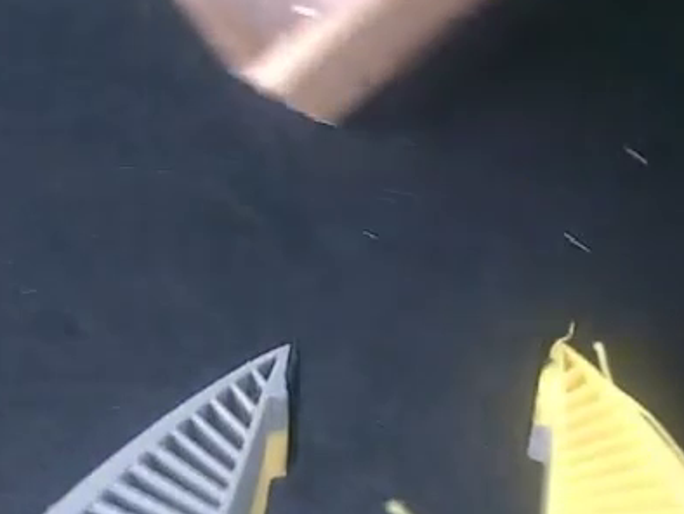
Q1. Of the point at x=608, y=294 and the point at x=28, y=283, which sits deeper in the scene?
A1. The point at x=28, y=283.

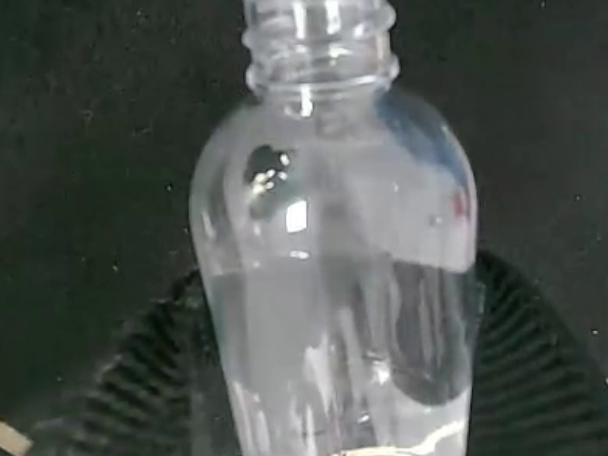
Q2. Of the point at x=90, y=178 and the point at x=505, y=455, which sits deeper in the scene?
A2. The point at x=90, y=178.

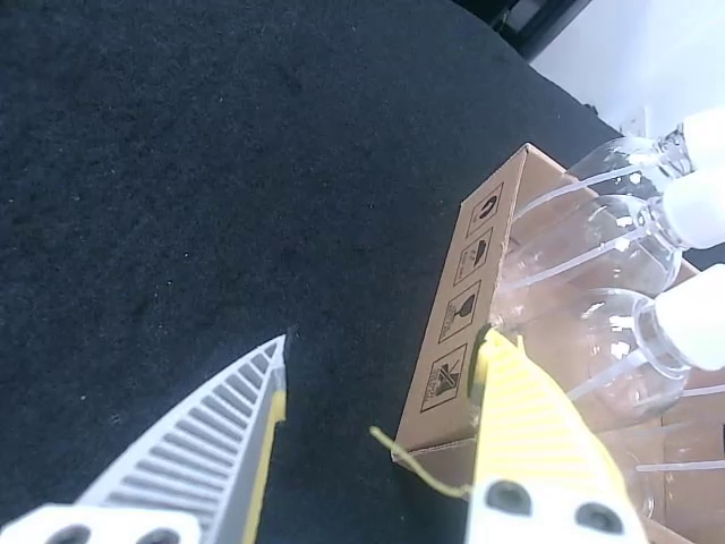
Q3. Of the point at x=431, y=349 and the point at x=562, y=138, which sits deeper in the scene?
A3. The point at x=562, y=138.

